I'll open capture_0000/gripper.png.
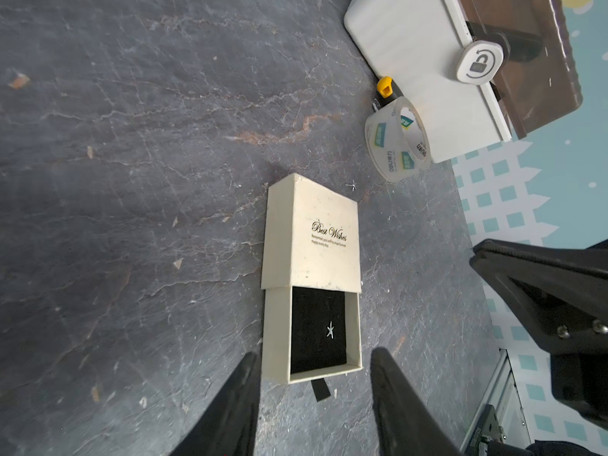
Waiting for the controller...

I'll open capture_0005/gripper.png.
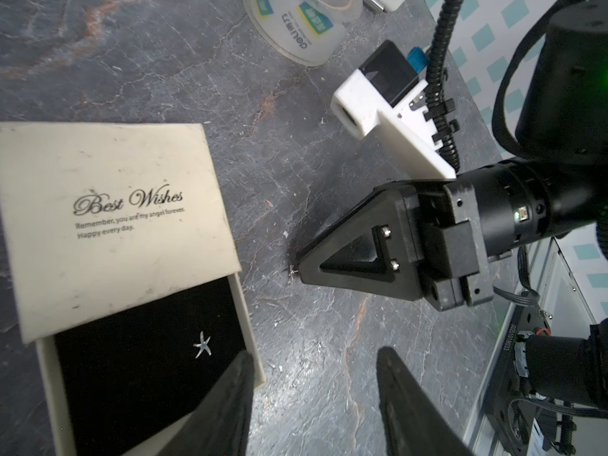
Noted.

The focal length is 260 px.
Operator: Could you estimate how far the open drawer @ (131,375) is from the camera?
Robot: 11 centimeters
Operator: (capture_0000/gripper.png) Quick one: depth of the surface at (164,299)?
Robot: 15 centimeters
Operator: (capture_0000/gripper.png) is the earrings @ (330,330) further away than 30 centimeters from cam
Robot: No
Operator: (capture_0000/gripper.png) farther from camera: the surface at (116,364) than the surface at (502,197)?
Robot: No
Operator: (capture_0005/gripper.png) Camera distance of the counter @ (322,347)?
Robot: 19 centimeters
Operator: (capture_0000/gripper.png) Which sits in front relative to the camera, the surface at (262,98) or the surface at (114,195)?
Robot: The surface at (114,195)
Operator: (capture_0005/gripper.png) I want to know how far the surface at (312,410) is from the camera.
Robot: 17 centimeters
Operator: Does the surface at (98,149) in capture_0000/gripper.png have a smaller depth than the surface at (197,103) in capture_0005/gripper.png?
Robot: Yes
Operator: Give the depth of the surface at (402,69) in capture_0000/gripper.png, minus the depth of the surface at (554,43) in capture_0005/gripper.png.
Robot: 27 centimeters
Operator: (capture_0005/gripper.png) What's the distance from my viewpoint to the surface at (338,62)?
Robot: 27 centimeters
